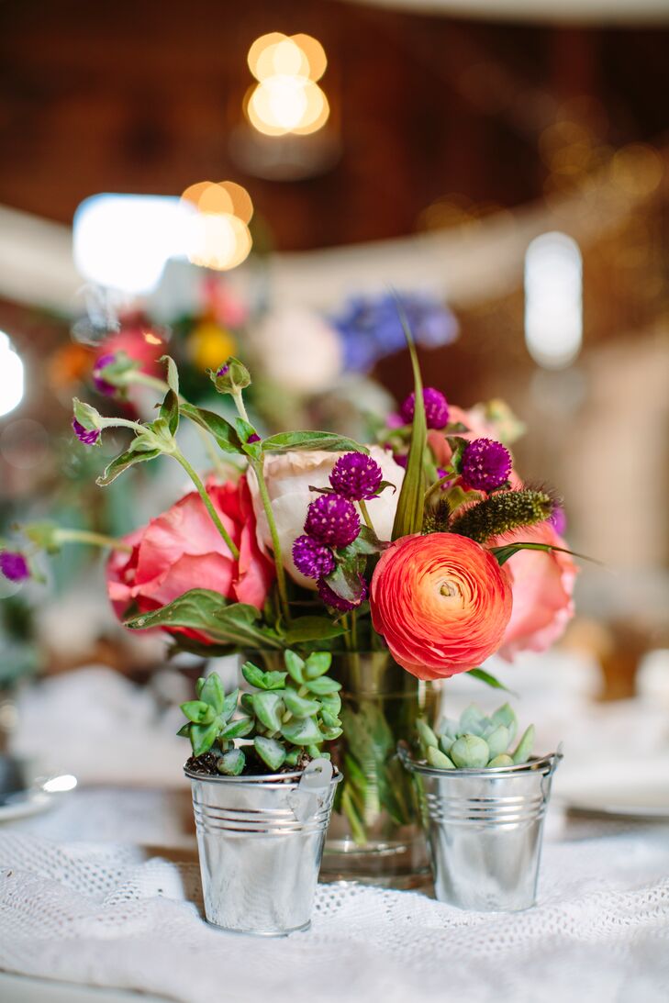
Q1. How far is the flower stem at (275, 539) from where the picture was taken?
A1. 57.7 centimeters

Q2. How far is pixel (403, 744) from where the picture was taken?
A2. 61.7 centimeters

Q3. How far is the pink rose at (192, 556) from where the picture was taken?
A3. 60.3 centimeters

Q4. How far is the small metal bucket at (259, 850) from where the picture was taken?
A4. 55.6 centimeters

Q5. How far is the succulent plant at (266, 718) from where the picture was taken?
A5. 55.2 centimeters

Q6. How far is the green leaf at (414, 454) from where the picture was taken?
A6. 57.9 centimeters

